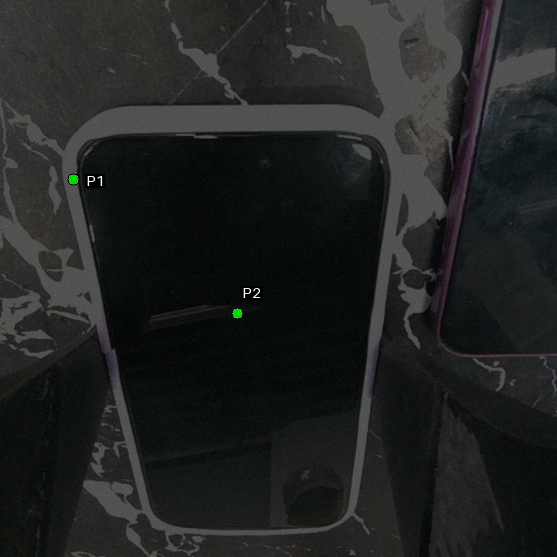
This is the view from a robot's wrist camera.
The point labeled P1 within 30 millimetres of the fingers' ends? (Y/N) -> N
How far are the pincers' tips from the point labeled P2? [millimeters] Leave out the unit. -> 19
